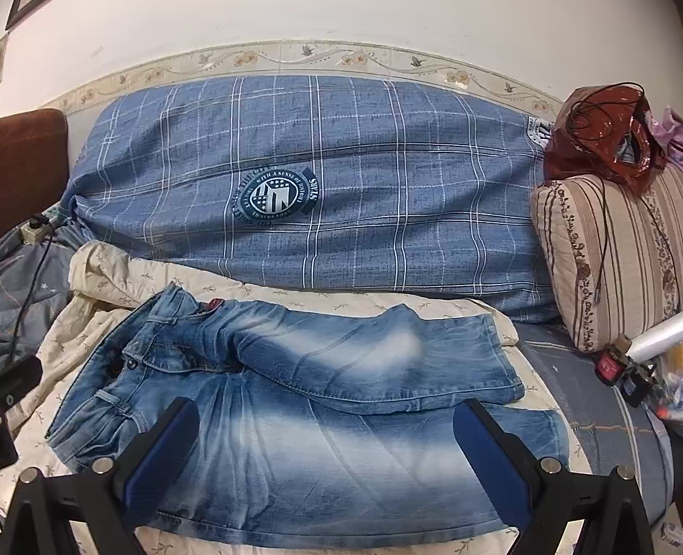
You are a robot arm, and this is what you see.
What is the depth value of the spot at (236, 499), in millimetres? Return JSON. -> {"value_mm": 217}
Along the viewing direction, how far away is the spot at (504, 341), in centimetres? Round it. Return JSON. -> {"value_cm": 45}
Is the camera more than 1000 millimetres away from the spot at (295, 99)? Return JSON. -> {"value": false}
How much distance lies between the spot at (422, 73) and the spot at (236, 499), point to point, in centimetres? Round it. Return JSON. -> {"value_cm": 99}
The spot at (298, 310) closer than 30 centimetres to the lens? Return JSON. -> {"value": false}
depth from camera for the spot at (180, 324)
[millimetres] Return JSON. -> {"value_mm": 399}
